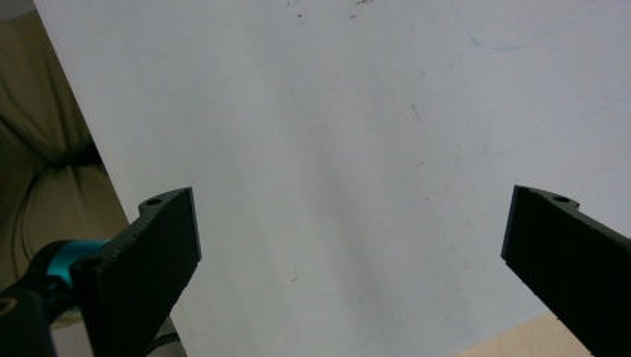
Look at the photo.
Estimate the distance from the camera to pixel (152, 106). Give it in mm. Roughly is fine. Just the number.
250

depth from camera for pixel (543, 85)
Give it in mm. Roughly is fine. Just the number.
250

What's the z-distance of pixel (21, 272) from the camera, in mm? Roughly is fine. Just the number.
350

